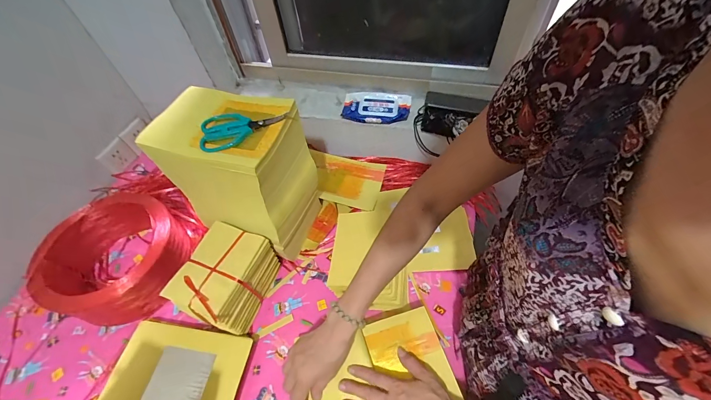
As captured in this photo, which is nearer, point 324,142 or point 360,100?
point 360,100

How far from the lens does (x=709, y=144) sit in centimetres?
14.7

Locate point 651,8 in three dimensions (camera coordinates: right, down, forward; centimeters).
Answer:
(18.2, -11.8, 18.5)

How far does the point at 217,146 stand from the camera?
1.649 ft

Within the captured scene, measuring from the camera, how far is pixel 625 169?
18.8cm

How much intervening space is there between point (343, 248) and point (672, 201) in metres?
0.47

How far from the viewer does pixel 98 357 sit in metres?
0.61

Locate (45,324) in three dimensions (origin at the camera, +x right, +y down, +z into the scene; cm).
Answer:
(-66.2, 26.5, 64.3)

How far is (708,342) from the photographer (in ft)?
0.52

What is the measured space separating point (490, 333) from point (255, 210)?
420mm

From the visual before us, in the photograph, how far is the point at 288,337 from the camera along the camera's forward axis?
0.60 metres

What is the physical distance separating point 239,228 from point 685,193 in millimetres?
613

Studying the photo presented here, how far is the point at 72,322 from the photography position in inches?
25.41

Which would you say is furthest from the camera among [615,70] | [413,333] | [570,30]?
[413,333]

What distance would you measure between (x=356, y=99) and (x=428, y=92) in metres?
0.18

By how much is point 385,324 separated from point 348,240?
0.17m

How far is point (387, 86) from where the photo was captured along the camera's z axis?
75.5 cm

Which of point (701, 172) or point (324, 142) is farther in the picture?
point (324, 142)

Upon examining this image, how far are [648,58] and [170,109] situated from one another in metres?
0.60

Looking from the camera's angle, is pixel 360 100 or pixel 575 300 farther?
pixel 360 100

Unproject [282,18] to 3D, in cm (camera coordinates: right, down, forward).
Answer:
(-25.1, -62.8, 103.9)

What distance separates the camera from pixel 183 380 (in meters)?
0.54

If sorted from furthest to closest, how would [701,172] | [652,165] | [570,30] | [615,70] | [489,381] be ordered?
[489,381], [570,30], [615,70], [652,165], [701,172]
